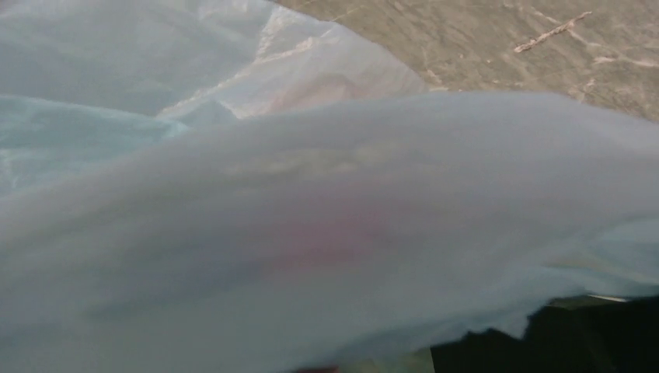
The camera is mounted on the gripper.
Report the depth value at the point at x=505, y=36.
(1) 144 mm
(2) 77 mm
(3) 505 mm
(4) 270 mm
(4) 270 mm
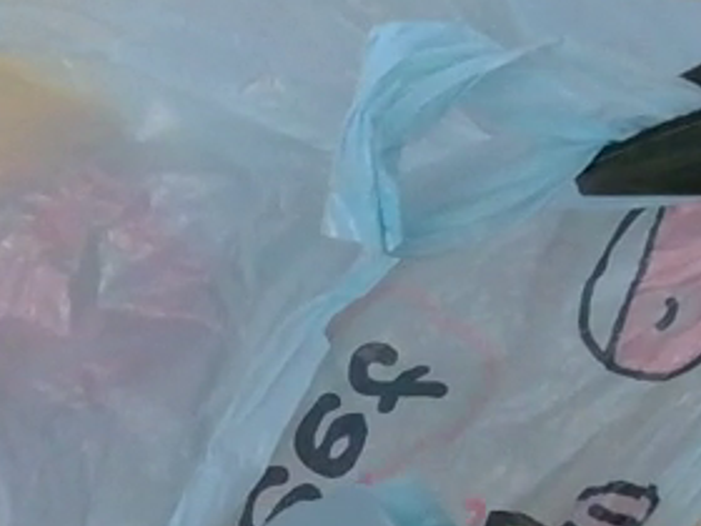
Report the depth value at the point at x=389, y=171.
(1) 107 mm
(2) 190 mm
(2) 190 mm
